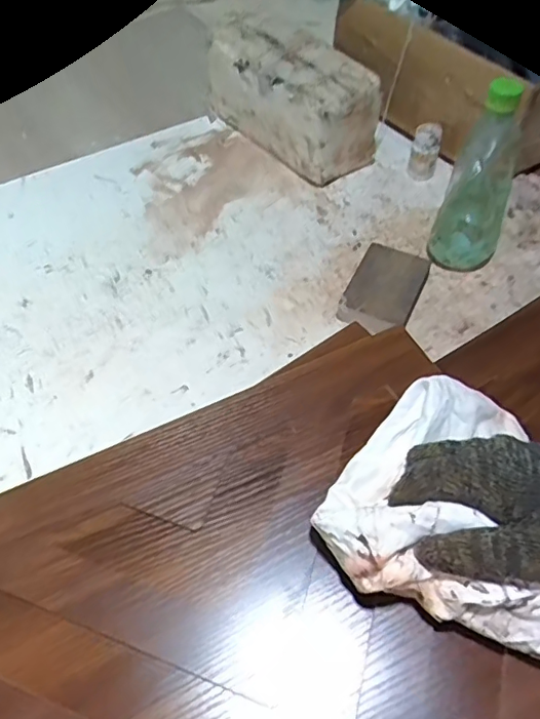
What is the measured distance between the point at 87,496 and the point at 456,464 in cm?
24.3

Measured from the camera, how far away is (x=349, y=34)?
0.795 meters

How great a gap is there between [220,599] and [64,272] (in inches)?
17.25

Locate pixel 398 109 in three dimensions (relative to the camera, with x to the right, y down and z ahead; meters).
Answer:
(0.186, -0.362, 0.851)

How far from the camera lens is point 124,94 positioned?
867 millimetres

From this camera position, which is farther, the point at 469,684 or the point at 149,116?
the point at 149,116

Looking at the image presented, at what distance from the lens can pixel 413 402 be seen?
1.338ft

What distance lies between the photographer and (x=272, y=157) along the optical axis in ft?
2.525

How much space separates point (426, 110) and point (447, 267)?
263mm

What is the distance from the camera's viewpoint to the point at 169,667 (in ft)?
1.108

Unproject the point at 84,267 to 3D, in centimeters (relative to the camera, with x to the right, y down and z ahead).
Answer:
(-21.1, -10.5, 66.5)

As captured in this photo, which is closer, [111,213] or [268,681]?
[268,681]

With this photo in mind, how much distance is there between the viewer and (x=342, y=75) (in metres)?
0.706

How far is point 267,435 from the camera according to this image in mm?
423

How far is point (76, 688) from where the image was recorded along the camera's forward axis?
329mm

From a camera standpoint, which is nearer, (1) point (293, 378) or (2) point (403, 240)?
(1) point (293, 378)

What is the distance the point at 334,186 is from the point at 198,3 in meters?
0.580

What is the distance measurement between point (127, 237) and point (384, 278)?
30.8 cm

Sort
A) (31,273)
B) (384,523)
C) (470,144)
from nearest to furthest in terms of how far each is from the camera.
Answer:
1. (384,523)
2. (470,144)
3. (31,273)

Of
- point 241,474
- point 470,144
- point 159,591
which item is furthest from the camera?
point 470,144

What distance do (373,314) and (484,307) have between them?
0.127 m

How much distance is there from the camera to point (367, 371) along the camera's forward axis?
1.515 ft

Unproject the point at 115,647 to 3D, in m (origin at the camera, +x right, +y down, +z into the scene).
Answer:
(-0.092, 0.173, 0.344)
